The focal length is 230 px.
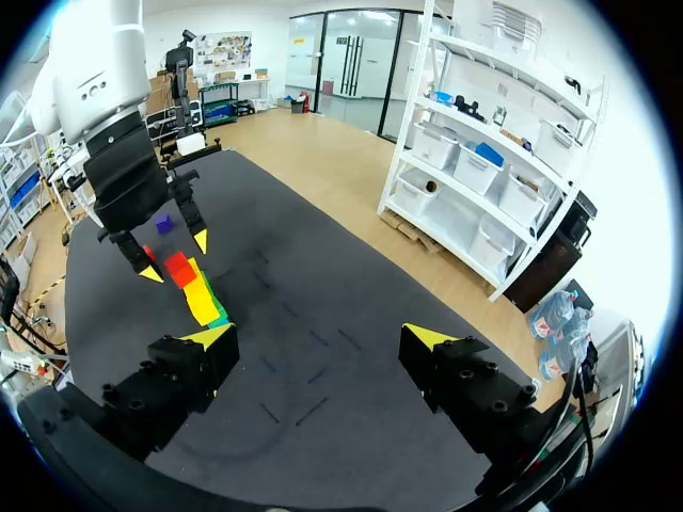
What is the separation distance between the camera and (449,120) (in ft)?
4.36

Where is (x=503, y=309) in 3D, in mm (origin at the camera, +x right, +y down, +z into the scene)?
(1260, 440, 1204)

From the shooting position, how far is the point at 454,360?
2.44 inches

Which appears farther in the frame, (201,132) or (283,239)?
(201,132)

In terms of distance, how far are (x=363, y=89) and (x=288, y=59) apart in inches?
73.00

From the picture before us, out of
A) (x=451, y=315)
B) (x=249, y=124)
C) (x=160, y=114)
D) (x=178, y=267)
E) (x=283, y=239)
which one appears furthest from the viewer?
(x=249, y=124)

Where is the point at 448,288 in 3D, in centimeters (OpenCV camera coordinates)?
(79.9, 26.4, 131.2)

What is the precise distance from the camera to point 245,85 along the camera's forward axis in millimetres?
3070

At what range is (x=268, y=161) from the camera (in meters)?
2.17

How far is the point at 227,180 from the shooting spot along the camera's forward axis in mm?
580

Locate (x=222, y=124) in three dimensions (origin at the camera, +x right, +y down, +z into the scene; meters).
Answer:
(-1.689, -2.016, 2.977)

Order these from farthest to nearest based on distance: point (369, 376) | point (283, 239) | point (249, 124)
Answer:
1. point (249, 124)
2. point (283, 239)
3. point (369, 376)

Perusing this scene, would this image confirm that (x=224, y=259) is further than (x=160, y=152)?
No

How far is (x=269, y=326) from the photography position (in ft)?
1.06

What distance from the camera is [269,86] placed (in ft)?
11.24

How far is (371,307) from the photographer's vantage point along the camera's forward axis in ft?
1.20

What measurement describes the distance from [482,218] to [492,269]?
360 millimetres

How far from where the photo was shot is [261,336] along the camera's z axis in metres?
0.31

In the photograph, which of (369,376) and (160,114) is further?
(160,114)

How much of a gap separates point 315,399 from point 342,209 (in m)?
1.58

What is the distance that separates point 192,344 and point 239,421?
0.805 ft

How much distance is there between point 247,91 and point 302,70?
110.2 cm

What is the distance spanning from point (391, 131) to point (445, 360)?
11.643 feet
